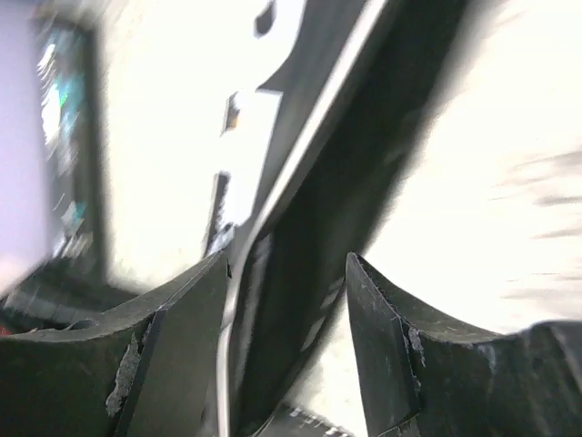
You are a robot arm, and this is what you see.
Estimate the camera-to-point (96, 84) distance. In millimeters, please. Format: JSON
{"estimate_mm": 493}
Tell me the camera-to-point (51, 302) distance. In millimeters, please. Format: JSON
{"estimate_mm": 211}
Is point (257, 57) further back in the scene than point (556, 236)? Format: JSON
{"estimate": true}
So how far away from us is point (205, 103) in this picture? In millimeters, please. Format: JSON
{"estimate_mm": 362}
